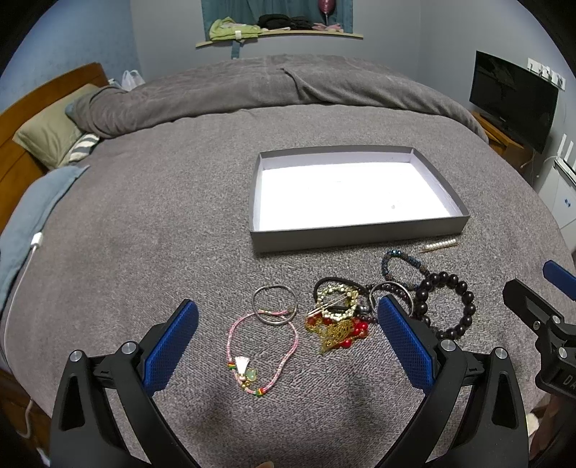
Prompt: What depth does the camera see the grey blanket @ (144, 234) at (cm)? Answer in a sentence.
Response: The camera sees the grey blanket @ (144, 234) at a depth of 29.7cm.

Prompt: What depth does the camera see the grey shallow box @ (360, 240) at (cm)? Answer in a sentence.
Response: The camera sees the grey shallow box @ (360, 240) at a depth of 24.2cm.

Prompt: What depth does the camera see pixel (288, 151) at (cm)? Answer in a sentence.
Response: The camera sees pixel (288, 151) at a depth of 35.4cm.

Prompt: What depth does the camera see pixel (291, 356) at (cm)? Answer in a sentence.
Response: The camera sees pixel (291, 356) at a depth of 17.4cm.

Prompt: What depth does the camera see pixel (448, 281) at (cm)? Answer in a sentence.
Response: The camera sees pixel (448, 281) at a depth of 19.9cm.

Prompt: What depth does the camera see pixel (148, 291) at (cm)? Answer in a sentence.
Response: The camera sees pixel (148, 291) at a depth of 22.9cm.

